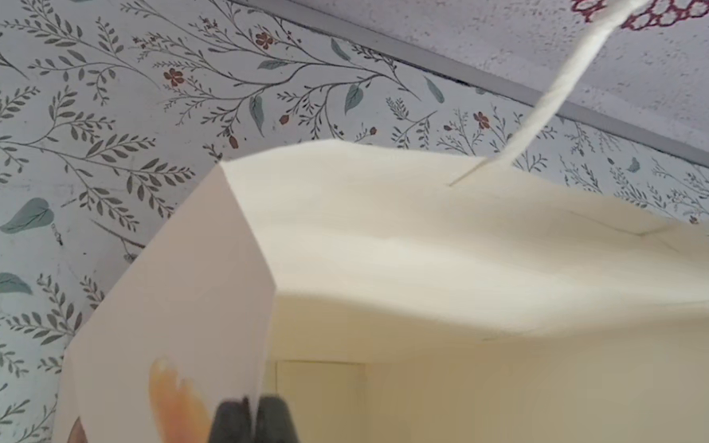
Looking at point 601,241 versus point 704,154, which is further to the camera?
point 704,154

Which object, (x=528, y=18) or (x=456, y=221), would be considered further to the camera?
(x=528, y=18)

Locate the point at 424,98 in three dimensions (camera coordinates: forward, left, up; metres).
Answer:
(0.527, -0.064, 0.113)

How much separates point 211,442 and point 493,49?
58.2 centimetres

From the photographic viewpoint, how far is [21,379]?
0.946 ft

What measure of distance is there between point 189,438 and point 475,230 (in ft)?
0.313

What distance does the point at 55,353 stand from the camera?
0.987ft

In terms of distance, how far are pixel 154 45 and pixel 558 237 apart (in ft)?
1.073

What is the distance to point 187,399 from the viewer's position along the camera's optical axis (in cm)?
11.7

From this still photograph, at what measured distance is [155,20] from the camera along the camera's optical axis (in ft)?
1.275

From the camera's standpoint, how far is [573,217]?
16.2 cm

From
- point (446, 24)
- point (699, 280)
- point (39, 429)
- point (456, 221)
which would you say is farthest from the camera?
point (446, 24)

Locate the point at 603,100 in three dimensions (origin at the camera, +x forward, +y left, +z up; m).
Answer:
(0.698, -0.293, 0.142)

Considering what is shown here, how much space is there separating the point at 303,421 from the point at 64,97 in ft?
0.829

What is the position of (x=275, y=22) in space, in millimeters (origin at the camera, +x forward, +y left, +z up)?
(452, 71, 165)

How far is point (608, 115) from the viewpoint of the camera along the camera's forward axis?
715mm

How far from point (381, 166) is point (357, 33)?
42.6 cm

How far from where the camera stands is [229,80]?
0.412 m

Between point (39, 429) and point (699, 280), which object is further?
point (39, 429)

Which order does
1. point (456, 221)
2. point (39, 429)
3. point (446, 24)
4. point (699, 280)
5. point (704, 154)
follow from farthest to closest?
point (704, 154) > point (446, 24) > point (39, 429) > point (699, 280) > point (456, 221)

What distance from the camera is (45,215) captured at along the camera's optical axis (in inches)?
12.32

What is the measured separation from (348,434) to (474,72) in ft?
1.293

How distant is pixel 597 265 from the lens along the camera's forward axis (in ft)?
0.609
